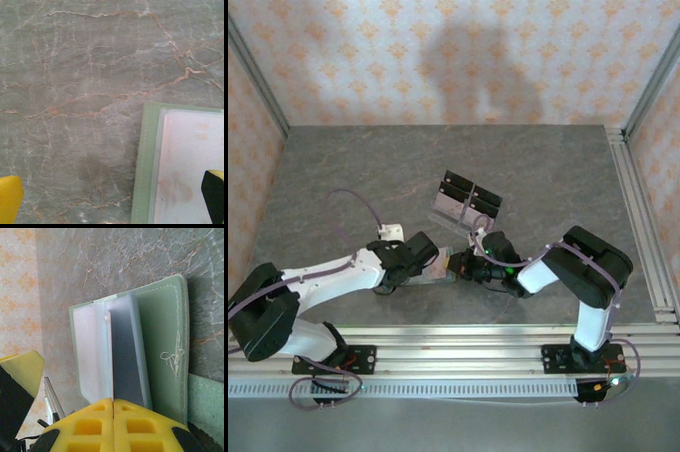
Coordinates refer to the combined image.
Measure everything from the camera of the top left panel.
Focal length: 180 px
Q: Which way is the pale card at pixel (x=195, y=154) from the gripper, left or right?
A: Should be right.
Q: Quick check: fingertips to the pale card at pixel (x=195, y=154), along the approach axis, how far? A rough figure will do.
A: About 0.04m, forward only.
